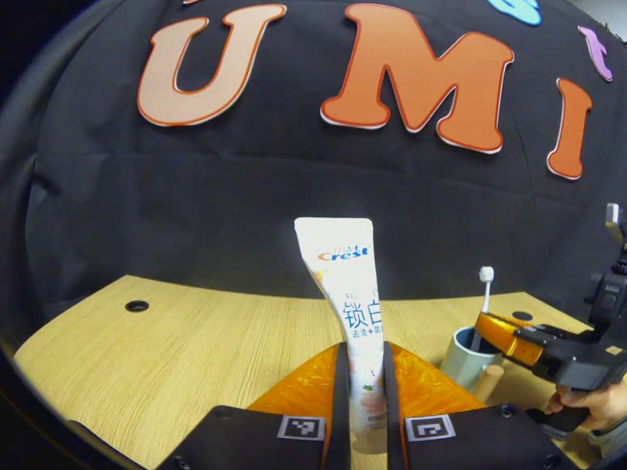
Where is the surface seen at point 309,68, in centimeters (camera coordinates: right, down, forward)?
(-2.4, -32.6, 37.5)

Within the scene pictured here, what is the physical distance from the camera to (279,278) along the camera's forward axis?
55.6cm

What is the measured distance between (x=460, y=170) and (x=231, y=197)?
0.451 m

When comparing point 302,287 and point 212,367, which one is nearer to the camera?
point 212,367

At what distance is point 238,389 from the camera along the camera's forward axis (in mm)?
343

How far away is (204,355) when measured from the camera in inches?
16.18

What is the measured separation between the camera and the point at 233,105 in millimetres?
414

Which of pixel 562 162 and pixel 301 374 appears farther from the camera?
pixel 562 162

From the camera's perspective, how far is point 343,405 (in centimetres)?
7.5

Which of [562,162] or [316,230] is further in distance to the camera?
[562,162]

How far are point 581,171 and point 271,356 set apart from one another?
90.7 centimetres

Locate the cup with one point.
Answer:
(465, 358)

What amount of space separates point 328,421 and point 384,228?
1.534ft

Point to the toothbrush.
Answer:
(484, 290)

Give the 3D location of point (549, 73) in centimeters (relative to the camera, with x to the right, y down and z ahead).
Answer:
(54.0, -45.9, 31.6)

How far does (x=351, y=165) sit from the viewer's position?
0.450 m

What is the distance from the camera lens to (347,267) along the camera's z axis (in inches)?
4.47

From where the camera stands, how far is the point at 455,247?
0.515m

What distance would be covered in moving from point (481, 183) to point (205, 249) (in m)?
0.600

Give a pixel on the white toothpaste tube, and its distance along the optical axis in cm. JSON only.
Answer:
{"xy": [348, 290], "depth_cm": 11.3}
